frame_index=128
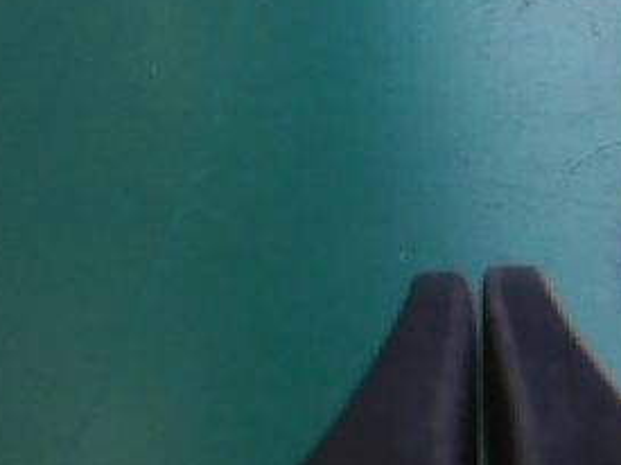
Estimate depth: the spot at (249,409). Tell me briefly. The camera is 0.322 m from the spot at (249,409).
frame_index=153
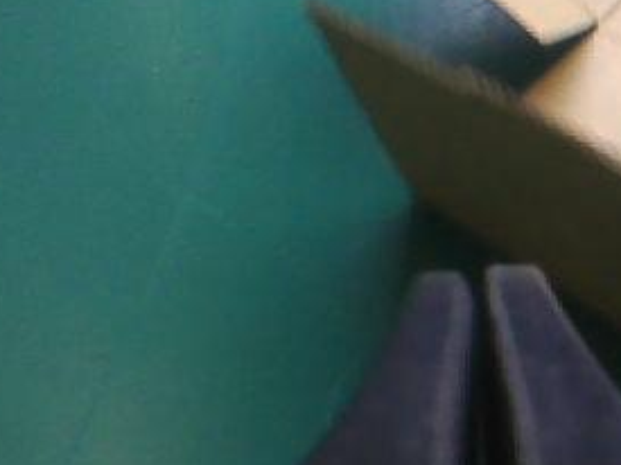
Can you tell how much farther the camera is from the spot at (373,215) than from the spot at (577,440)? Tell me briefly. 0.277 m, approximately.
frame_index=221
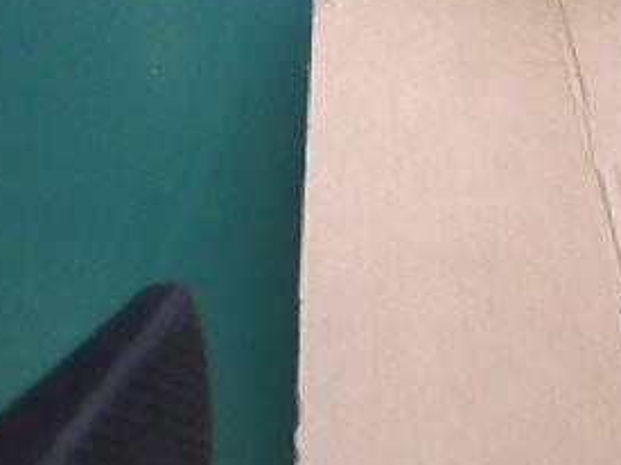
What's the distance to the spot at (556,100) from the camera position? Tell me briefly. Roughly 0.389 m from the viewpoint.
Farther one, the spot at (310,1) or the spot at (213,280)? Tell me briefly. The spot at (310,1) is the farther one.
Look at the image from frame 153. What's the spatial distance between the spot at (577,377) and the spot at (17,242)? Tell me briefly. Best guess: 0.310 m.
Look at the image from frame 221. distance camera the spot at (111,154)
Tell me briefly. Depth: 0.402 m.
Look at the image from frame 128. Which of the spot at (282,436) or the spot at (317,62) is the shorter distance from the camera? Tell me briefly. Looks like the spot at (282,436).
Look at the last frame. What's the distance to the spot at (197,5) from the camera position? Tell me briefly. The depth is 0.453 m.
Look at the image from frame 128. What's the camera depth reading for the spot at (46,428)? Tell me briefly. Around 0.331 m.
